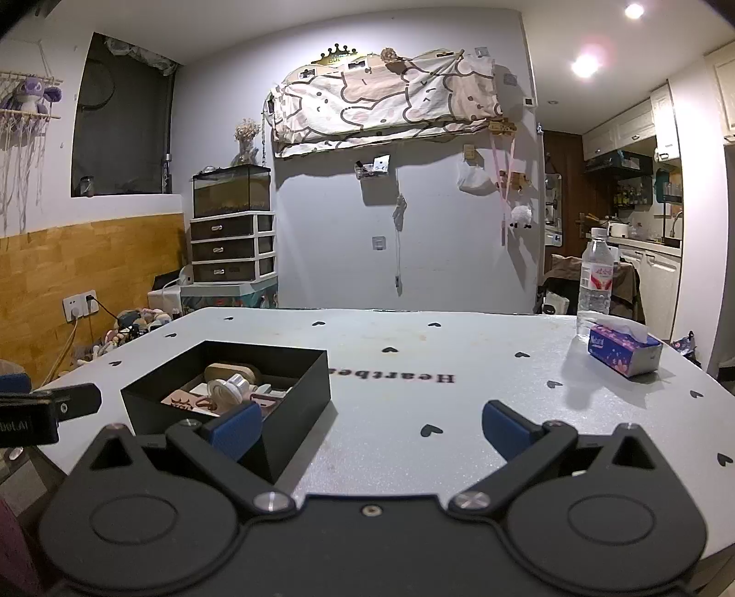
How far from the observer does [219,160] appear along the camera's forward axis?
140.1cm

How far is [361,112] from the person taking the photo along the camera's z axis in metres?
1.210

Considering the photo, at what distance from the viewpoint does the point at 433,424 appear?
377mm

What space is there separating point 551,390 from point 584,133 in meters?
3.498

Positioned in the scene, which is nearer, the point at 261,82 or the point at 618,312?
the point at 618,312

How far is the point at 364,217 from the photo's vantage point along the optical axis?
1.374m

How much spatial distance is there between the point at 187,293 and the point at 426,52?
143.5cm

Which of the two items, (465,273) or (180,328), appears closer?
(180,328)

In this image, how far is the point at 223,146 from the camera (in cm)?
137.9

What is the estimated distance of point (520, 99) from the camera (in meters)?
1.088

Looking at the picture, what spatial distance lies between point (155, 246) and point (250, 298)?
60.0 cm

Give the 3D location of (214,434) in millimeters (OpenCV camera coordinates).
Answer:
(-48, 35, 91)

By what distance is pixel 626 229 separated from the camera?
2.217 metres

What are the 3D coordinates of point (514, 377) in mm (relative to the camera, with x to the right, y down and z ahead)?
(208, 88, 477)

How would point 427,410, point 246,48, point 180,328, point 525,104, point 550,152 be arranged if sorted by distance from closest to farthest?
point 427,410 < point 180,328 < point 525,104 < point 246,48 < point 550,152

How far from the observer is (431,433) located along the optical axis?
1.179ft

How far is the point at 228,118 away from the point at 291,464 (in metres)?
1.638

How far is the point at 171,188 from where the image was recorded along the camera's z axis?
1.479 m

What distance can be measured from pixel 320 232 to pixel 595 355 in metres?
1.189

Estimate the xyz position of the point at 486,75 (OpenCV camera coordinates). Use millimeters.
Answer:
(438, -959, 1047)

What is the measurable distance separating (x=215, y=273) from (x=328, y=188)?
597 millimetres

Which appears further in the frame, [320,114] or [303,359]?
[320,114]

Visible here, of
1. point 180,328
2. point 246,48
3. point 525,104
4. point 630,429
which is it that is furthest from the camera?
point 246,48
